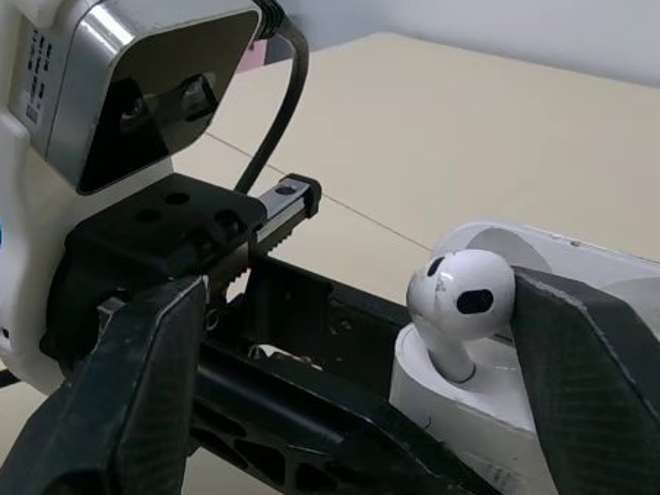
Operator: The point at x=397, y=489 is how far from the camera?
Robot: 9.6 cm
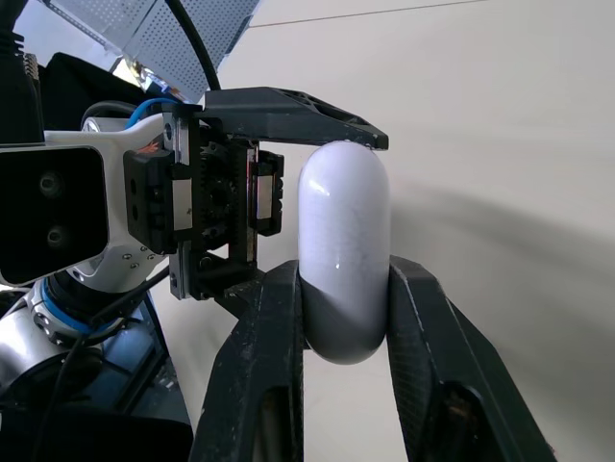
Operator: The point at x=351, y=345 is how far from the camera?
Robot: 7.9 cm
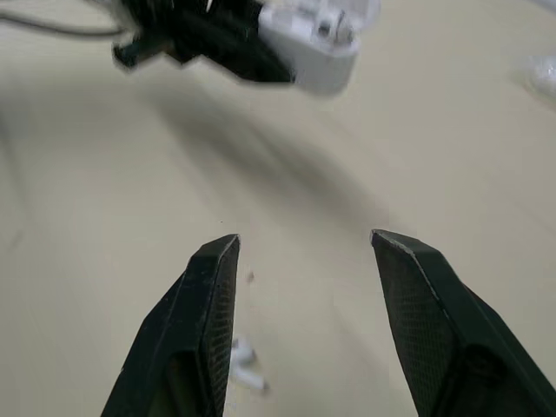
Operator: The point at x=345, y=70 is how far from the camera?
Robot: 18.5 cm
